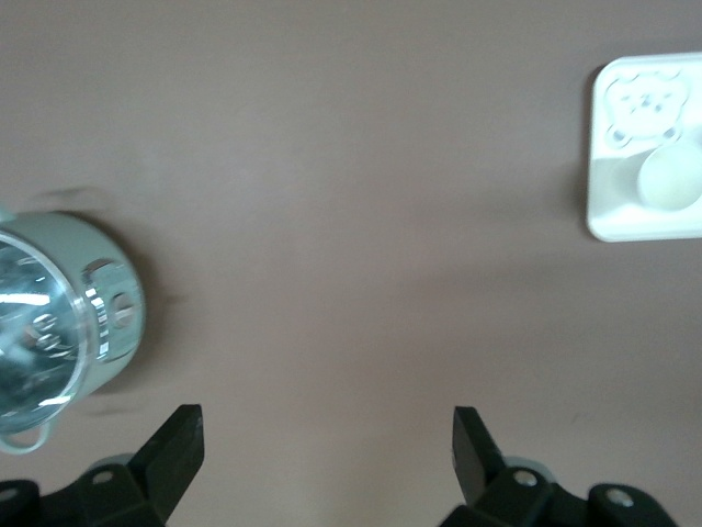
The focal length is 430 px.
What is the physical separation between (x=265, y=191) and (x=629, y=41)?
48.8 cm

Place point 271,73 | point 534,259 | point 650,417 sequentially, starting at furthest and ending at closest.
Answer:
point 650,417
point 534,259
point 271,73

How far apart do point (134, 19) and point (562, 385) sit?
0.743 metres

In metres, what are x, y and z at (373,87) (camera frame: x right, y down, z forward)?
(0.024, -0.226, 0.531)

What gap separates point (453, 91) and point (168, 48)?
0.361m

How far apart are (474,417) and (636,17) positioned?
59.6 centimetres

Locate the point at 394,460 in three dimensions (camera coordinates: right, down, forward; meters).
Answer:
(0.059, 0.284, 0.624)

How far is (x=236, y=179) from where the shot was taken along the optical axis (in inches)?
21.84

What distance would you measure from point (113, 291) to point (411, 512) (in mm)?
524

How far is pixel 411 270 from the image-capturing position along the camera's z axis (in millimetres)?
573

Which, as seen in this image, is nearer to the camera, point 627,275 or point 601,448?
point 627,275

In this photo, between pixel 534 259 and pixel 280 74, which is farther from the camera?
pixel 534 259

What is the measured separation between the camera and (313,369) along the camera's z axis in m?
0.601

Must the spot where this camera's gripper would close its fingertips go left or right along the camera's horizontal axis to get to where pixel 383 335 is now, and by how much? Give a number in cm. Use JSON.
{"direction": "right", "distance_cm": 5.0}

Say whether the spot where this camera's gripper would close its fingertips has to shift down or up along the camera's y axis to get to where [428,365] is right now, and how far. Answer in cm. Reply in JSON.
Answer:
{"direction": "down", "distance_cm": 7.4}

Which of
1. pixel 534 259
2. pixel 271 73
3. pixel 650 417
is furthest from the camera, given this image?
pixel 650 417

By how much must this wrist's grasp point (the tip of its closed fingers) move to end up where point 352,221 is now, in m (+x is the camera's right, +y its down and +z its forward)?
(0.008, -0.124, 0.398)

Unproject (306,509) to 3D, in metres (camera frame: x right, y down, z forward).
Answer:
(-0.073, 0.368, 0.642)

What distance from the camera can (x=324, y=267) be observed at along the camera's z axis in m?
0.574

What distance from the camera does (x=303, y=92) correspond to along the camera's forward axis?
1.751 feet

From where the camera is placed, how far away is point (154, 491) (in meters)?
0.116

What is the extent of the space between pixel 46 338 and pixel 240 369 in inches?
9.52

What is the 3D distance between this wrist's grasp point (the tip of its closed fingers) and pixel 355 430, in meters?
0.485

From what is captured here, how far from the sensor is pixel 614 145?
0.536m

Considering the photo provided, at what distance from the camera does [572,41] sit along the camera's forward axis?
51.7cm

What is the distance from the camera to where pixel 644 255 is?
0.564m
